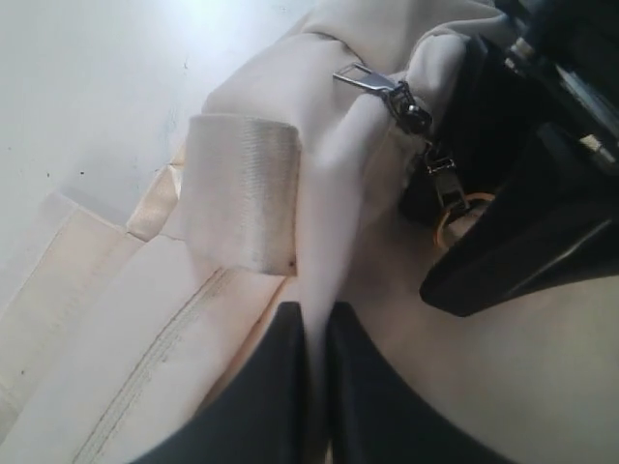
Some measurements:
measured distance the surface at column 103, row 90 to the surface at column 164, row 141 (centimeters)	9
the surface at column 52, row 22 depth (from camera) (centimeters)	47
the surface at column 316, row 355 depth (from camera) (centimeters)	10
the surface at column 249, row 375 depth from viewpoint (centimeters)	8
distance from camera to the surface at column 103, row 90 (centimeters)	42
